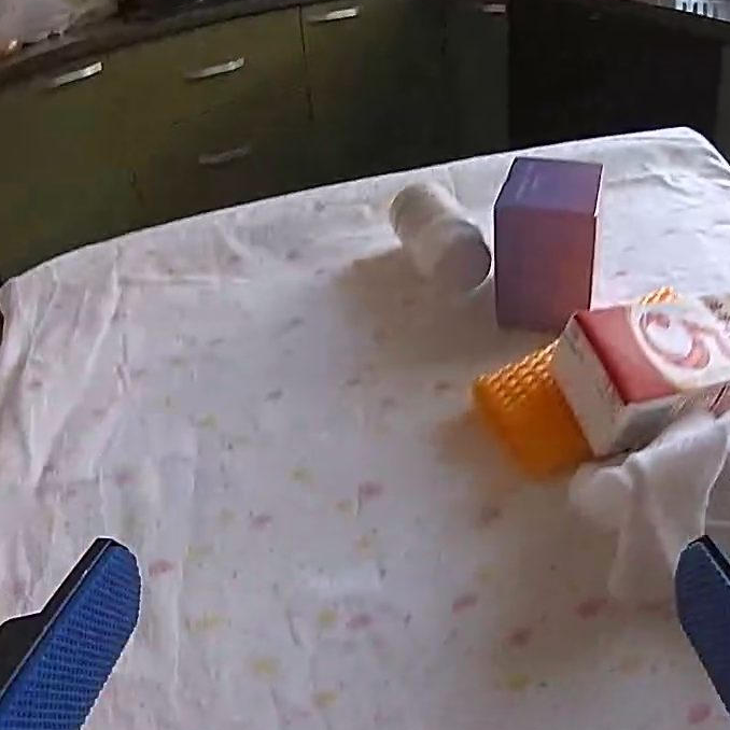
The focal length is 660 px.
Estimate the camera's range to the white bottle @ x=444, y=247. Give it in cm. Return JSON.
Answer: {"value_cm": 37.9}
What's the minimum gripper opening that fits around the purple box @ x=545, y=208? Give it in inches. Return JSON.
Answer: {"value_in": 2.1}
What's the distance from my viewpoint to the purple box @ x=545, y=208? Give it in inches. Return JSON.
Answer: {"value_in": 12.8}
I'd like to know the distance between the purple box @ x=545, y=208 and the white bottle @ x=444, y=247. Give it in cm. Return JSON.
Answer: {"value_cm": 7.3}
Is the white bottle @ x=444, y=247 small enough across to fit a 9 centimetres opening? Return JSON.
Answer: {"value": true}
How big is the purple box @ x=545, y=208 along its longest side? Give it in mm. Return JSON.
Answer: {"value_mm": 100}
